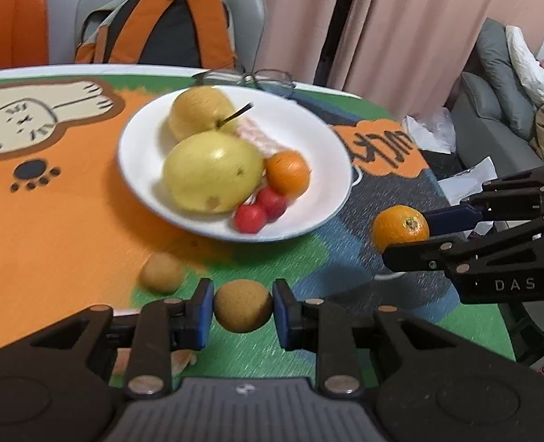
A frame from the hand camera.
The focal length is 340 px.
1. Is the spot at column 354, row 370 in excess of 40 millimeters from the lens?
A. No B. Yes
B
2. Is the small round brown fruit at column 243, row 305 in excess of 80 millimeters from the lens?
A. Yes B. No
A
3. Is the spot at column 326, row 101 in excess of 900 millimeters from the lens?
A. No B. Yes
A
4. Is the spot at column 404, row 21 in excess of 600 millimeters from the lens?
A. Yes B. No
A
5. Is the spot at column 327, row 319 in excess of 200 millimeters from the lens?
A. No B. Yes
A
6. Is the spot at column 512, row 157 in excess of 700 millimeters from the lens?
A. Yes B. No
A
